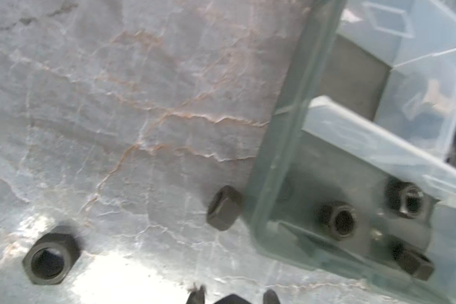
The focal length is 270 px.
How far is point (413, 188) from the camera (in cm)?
18.1
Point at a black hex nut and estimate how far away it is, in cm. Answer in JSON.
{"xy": [337, 216], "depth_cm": 17.2}
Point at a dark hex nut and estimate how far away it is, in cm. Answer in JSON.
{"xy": [225, 206], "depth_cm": 14.3}
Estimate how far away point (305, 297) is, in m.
0.18
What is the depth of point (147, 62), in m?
0.15
